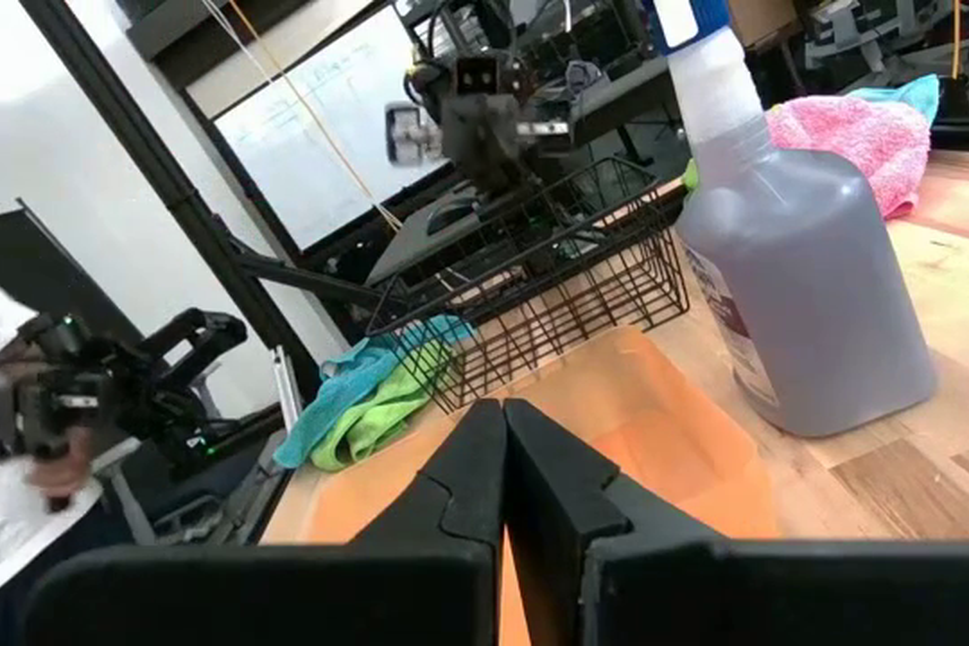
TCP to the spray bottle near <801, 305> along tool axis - 17.1 centimetres
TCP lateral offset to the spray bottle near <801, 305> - right by 15.7 centimetres
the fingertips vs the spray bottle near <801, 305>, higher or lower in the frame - lower
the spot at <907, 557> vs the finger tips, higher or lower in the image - lower
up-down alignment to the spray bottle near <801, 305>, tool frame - down by 3.4 centimetres
